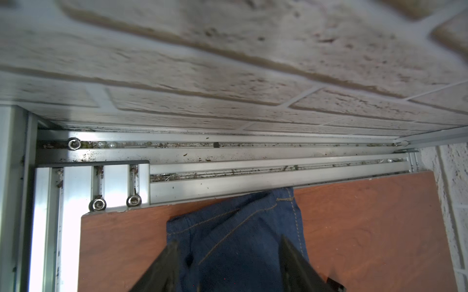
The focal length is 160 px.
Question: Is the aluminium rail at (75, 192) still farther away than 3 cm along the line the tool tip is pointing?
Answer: yes

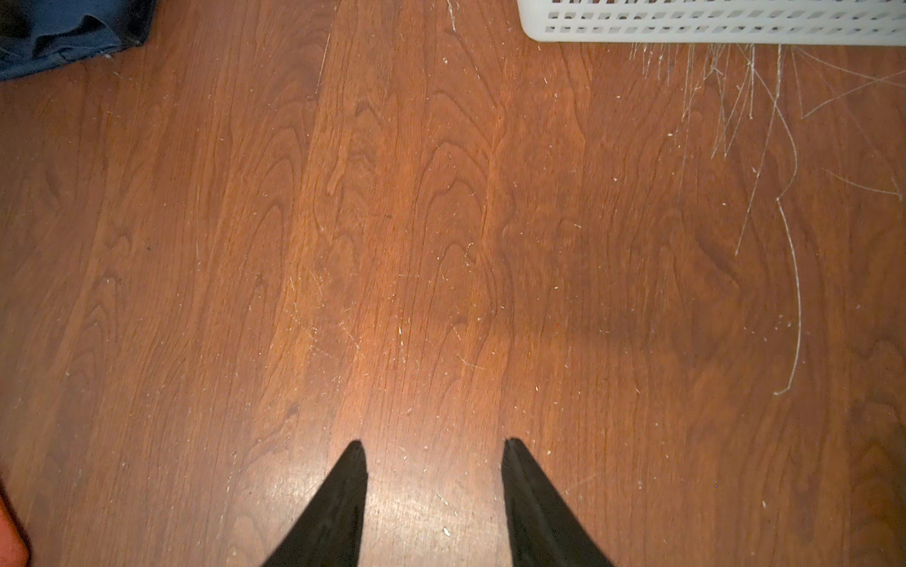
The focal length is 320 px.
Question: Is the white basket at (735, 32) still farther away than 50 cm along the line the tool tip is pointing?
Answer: no

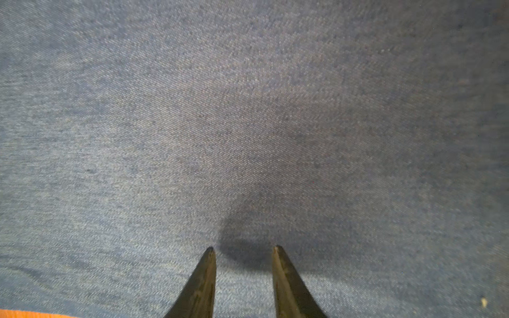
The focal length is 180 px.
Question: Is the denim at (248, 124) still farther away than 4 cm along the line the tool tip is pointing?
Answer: no

